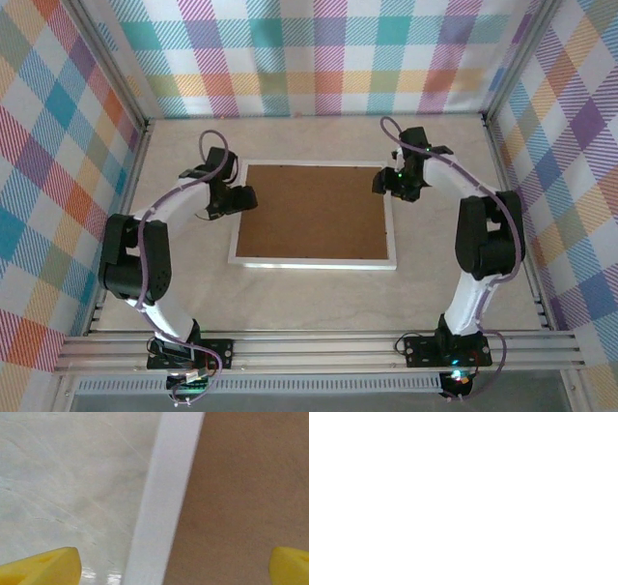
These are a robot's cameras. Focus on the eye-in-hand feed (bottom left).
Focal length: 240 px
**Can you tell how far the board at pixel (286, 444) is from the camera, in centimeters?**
15.5

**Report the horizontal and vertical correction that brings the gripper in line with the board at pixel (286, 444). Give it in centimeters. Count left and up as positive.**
-7.3, +1.9

